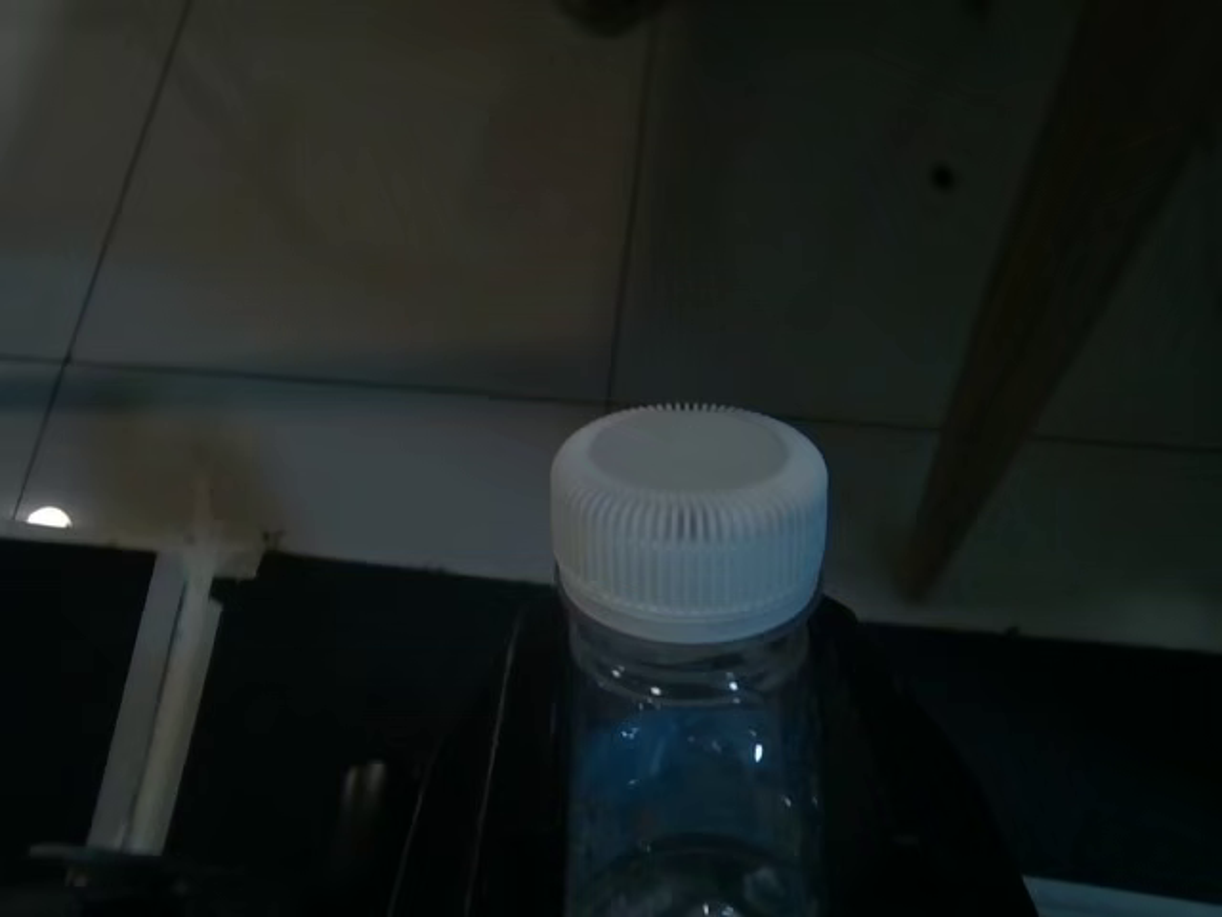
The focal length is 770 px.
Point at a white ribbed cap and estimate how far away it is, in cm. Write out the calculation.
Position in the image: (690, 511)
Edges: (552, 525), (825, 525)
Span in the image = 825 - 552 = 273 px
Actual span ~ 2.6 cm
Depth = focal length * actual span / span in the image = 770 * 2.6 / 273 = 7.3 cm
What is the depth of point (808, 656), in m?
0.075
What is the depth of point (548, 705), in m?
0.068
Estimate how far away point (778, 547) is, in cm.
6.9
